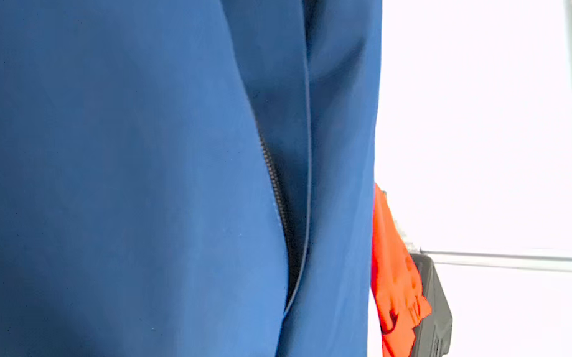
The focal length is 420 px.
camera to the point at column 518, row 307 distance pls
Approximately 887 mm.

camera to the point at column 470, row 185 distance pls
Approximately 741 mm.

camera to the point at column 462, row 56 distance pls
Approximately 513 mm.

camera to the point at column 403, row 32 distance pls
Approximately 491 mm.

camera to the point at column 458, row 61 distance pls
Approximately 521 mm.

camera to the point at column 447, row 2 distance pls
Approximately 457 mm.

